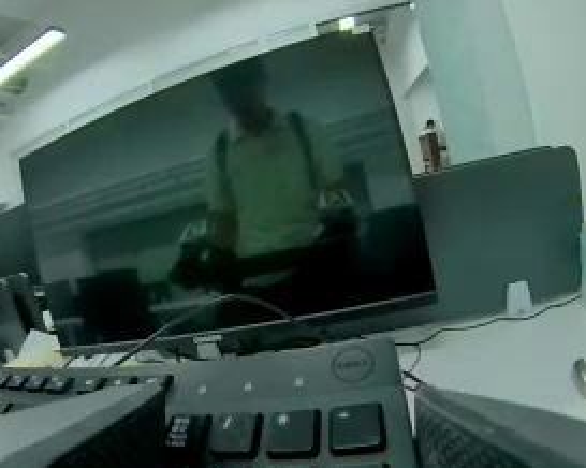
Is pixel (271, 267) or pixel (119, 33) the nearer one? Return JSON.
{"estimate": "pixel (271, 267)"}
Which is the more faraway one, pixel (357, 335) or pixel (565, 396)? Return JSON.
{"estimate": "pixel (357, 335)"}
Quick one: depth of pixel (140, 127) (cm)? Return JSON.
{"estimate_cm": 41.5}
